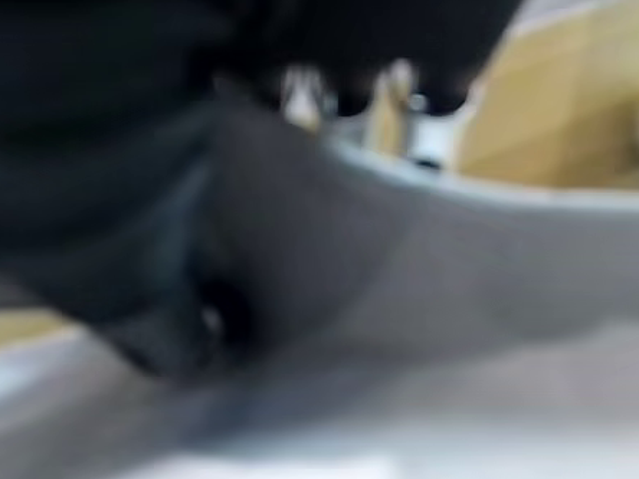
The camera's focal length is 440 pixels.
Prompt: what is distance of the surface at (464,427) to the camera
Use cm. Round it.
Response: 6 cm

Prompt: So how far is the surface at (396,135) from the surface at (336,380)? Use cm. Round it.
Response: 9 cm

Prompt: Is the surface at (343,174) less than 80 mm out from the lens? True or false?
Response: false

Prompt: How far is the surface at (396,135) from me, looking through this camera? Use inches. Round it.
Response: 5 in

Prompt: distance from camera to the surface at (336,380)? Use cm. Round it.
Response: 8 cm

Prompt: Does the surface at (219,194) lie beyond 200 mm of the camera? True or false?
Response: false

